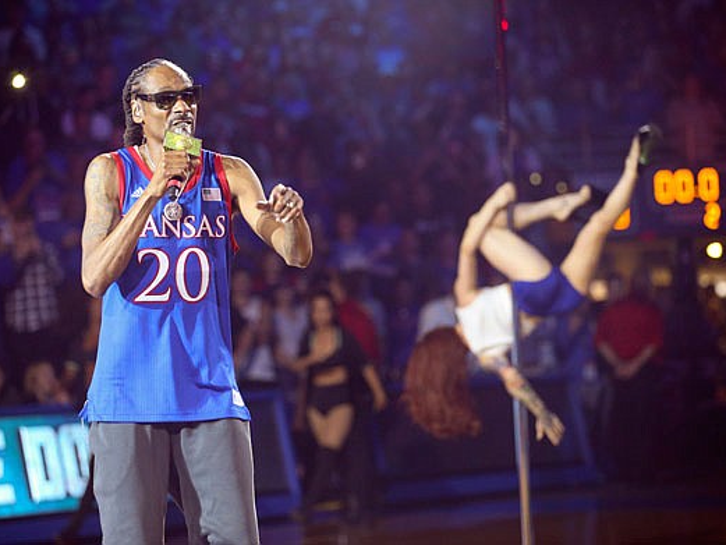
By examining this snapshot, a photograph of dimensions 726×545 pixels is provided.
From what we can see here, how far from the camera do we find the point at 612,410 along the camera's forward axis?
1212 cm

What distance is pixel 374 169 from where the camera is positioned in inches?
557

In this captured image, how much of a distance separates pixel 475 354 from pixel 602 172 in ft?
5.66

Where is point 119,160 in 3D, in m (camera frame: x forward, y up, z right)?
(3.96, 0.32, -0.71)

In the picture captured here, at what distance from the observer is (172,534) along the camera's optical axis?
9.75 m

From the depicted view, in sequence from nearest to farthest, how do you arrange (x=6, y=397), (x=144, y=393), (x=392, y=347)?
(x=144, y=393) < (x=6, y=397) < (x=392, y=347)

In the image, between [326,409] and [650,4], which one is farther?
[650,4]

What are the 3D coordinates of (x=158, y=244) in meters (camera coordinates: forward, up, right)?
(3.88, 0.08, -0.58)

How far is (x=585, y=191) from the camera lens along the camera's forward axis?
10.0 m

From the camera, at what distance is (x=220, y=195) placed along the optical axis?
4015 millimetres

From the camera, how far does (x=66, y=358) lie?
1067cm

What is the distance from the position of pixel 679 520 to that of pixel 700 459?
3.31 m

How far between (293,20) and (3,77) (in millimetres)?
4140

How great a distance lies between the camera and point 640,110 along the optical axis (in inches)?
599

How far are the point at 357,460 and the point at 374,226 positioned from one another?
3482 mm

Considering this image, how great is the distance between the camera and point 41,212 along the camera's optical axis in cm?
1172

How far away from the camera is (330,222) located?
1333 cm

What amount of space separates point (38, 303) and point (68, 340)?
1.25 ft

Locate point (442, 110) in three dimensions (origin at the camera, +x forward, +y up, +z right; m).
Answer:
(15.40, 1.82, 0.89)

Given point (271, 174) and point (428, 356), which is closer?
point (428, 356)

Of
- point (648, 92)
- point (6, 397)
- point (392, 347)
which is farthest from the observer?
point (648, 92)

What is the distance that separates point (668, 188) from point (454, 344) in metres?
2.09

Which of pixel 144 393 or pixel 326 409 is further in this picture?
pixel 326 409
